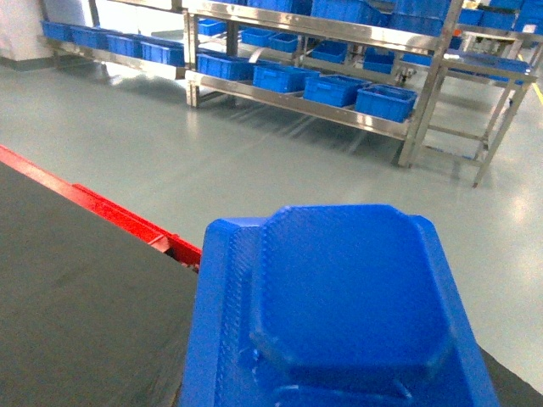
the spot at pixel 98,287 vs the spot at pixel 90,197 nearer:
the spot at pixel 98,287
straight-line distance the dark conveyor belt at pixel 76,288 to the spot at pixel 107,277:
3.4 cm
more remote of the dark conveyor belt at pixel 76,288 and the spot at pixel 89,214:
the spot at pixel 89,214
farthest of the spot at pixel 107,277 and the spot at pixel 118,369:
the spot at pixel 107,277
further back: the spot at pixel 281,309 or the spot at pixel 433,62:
the spot at pixel 433,62
